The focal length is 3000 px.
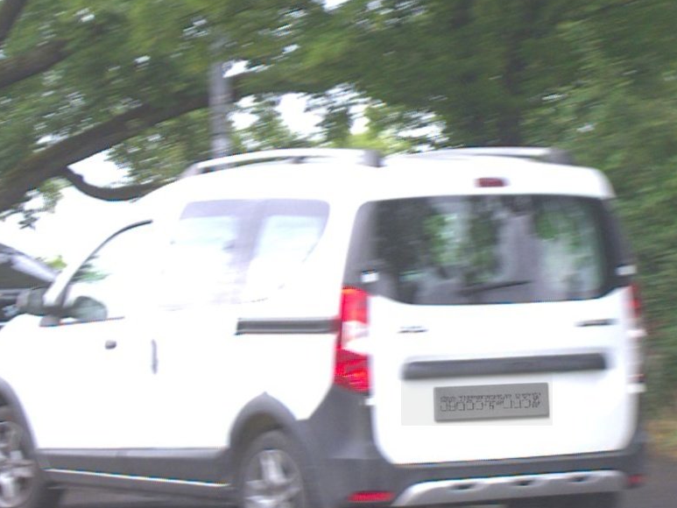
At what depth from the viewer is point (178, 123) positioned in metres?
30.7

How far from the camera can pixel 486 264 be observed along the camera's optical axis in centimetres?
1285

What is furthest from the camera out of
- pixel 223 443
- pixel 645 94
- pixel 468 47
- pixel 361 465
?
pixel 468 47

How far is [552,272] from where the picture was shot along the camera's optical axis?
12947 millimetres

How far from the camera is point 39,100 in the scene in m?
32.7

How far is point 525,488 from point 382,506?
66 centimetres

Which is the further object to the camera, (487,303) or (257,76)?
(257,76)

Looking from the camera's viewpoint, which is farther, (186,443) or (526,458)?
(186,443)

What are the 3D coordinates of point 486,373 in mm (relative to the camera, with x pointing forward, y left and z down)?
(12884, -634, 510)

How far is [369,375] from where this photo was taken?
482 inches

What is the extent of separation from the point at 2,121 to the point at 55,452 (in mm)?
21292

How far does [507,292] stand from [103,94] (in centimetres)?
1856

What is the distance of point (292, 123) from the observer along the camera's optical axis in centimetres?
2970

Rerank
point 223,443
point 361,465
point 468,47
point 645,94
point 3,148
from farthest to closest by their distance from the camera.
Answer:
point 3,148 → point 468,47 → point 645,94 → point 223,443 → point 361,465

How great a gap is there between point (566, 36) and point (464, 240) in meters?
7.92

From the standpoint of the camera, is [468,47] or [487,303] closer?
[487,303]

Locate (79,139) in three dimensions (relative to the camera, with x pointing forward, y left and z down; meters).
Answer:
(30.79, 2.66, -1.17)

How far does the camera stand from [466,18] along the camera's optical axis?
70.8 feet

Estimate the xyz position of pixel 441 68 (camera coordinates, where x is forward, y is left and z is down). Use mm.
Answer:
(20468, -705, -1252)

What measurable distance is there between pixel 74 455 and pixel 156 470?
91cm

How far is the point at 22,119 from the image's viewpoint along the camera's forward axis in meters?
31.9

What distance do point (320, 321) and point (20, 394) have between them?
114 inches

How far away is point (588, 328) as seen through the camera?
13.1 m
